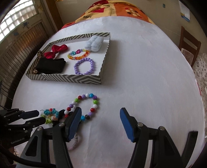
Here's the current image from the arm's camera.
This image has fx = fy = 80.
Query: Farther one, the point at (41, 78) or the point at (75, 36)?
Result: point at (75, 36)
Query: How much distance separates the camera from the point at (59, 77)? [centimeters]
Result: 18.6
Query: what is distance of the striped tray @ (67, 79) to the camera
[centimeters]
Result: 18.7
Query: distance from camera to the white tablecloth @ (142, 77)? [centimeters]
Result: 18.2
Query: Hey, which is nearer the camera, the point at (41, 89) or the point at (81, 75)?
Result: point at (81, 75)
